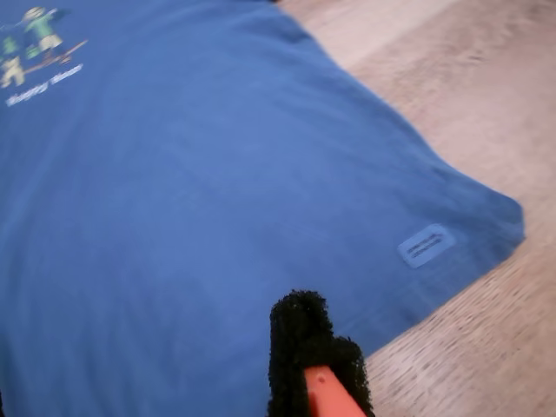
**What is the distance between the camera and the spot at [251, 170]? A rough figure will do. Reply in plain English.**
Judging by eye, the spot at [251, 170] is 23 cm from the camera.

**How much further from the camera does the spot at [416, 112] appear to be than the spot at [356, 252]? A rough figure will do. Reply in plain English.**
Depth-wise, the spot at [416, 112] exceeds the spot at [356, 252] by 4 cm.

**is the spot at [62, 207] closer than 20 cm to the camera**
No.

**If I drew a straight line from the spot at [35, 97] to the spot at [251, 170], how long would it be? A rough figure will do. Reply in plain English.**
The segment joining the spot at [35, 97] and the spot at [251, 170] has a length of 22 cm.

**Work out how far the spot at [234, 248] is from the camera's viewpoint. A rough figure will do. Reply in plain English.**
The estimated depth of the spot at [234, 248] from the camera is 21 cm.

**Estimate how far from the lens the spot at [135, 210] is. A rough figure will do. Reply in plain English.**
Looking through the camera, the spot at [135, 210] is about 23 cm away.

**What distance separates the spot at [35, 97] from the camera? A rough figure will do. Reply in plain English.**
The depth at the spot at [35, 97] is 27 cm.

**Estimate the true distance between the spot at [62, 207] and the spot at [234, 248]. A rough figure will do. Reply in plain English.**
Taking depth into account, the spot at [62, 207] and the spot at [234, 248] are 14 cm apart.

